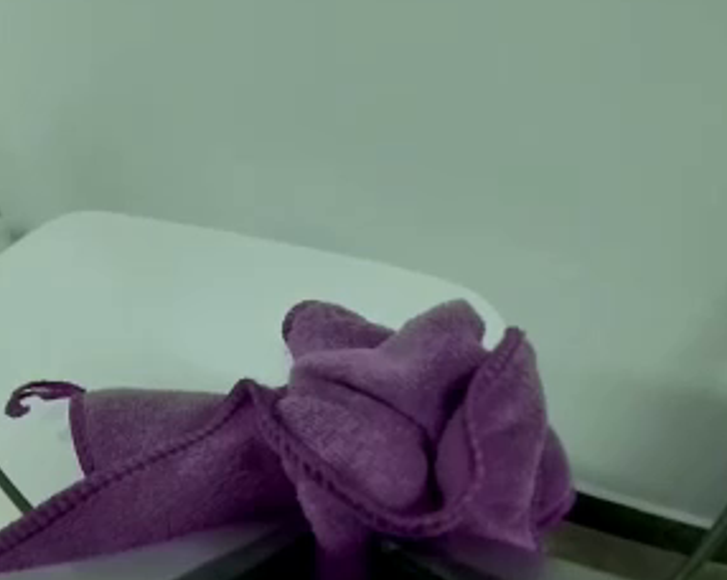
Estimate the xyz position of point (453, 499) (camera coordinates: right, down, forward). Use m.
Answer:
(0.025, 0.055, 0.091)

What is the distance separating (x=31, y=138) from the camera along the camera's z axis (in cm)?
73.3

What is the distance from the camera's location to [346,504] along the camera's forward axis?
0.090m

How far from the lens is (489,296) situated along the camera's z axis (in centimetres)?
48.9

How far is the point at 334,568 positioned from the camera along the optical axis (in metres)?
0.087

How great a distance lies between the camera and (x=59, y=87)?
61.4 cm

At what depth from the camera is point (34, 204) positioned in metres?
0.885

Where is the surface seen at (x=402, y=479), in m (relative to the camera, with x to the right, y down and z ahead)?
(0.011, 0.050, 0.094)

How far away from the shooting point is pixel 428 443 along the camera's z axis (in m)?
0.100

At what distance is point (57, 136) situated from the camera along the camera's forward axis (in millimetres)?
689

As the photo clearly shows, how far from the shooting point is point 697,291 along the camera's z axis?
14.25 inches
